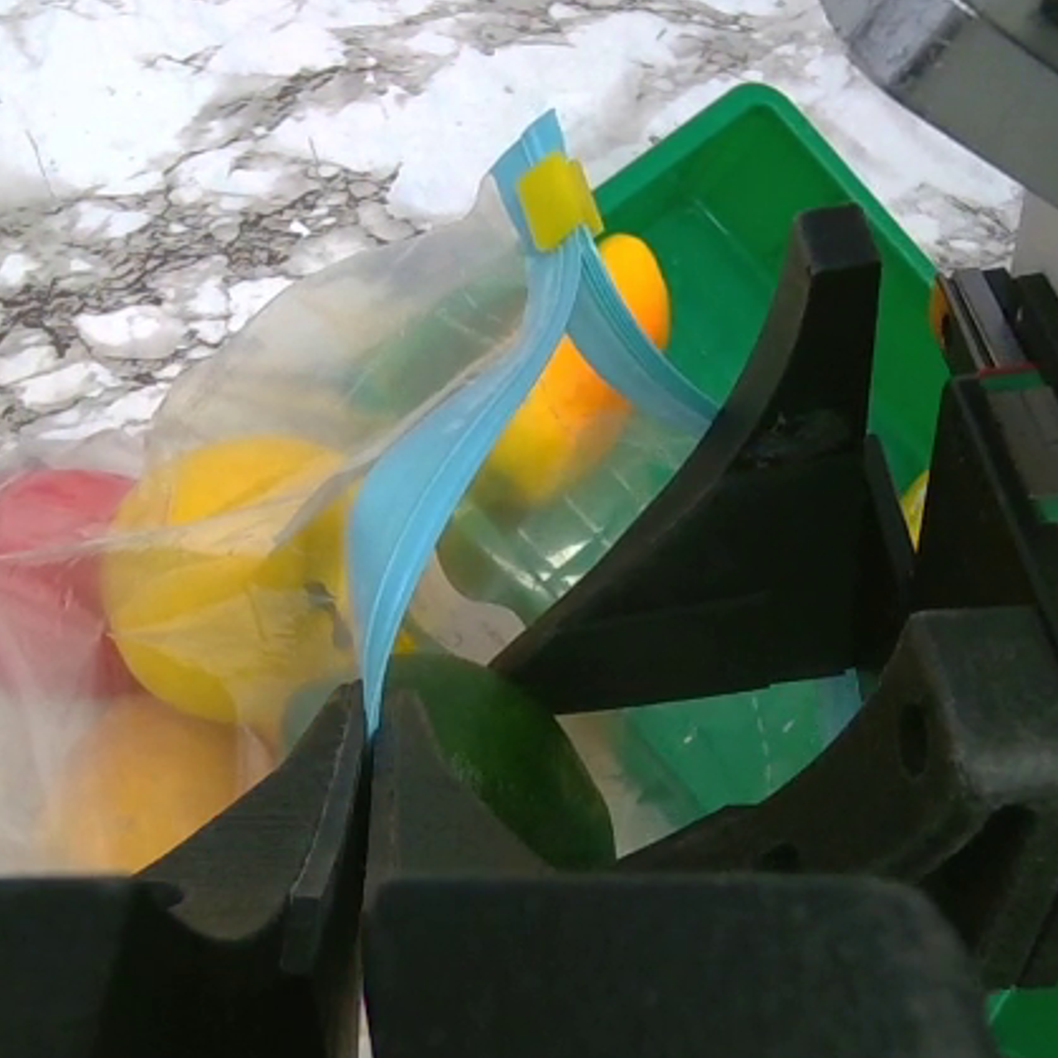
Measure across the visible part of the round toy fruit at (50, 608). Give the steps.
Real size ~ 7.7 cm
Edges: (49, 470), (52, 692)
Apparent size = sqrt((52 - 49)**2 + (692 - 470)**2) = 222 px
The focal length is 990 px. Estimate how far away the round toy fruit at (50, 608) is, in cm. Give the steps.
Depth = focal length * real size / apparent size = 990 * 7.7 / 222 = 34.3 cm
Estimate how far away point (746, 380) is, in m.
0.174
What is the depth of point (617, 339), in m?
0.174
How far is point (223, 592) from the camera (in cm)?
23.9
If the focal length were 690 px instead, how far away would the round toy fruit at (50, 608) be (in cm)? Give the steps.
Depth = focal length * real size / apparent size = 690 * 7.7 / 222 = 23.9 cm
